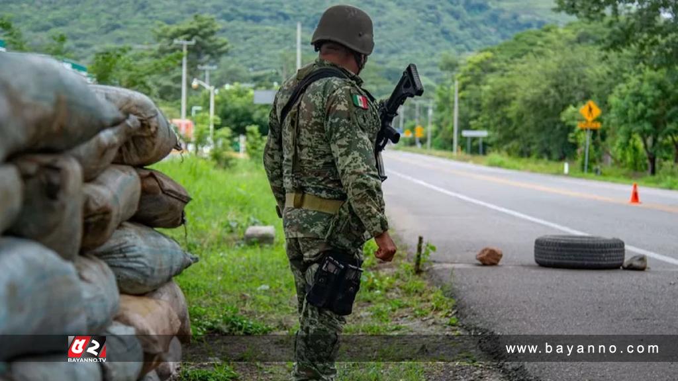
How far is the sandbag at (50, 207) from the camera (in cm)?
267.4
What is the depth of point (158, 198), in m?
4.324
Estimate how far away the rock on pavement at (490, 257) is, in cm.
1003.1
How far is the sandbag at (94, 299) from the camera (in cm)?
313.1
